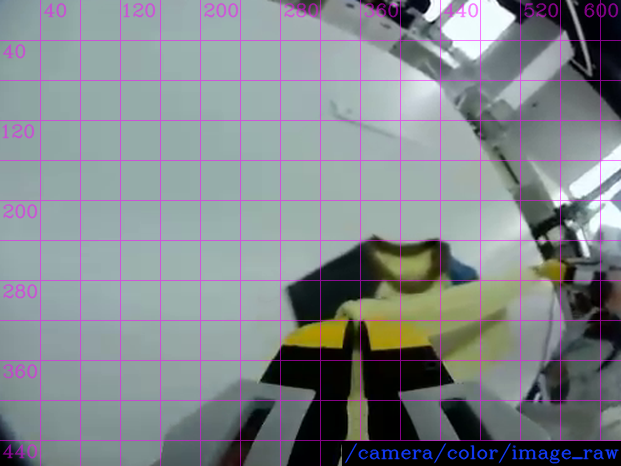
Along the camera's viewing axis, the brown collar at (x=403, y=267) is 0.315 m out.
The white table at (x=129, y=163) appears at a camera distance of 0.219 m.
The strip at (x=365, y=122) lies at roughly 0.464 m from the camera.
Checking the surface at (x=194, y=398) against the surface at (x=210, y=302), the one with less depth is the surface at (x=194, y=398).
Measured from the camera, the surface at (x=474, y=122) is 2.935 m away.
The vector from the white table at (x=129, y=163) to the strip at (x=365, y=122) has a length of 0.404 m.
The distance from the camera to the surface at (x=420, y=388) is 0.064 m.
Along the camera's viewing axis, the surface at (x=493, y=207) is 0.585 m out.
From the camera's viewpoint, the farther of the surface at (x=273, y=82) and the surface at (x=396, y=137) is the surface at (x=396, y=137).
